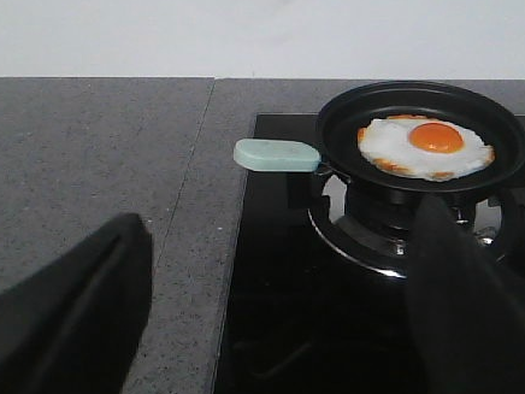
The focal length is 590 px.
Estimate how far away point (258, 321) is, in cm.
41.9
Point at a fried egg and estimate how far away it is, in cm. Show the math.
Pixel: (408, 145)
Endpoints: (357, 139), (493, 157)
Span in the image = sqrt((493 - 357)^2 + (157 - 139)^2) = 137 px
Physical span ≈ 10.7 cm
Distance = focal length * physical span / span in the image = 590 * 10.7 / 137 = 46.1 cm
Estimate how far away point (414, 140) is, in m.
0.48
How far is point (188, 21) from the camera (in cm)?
72.5
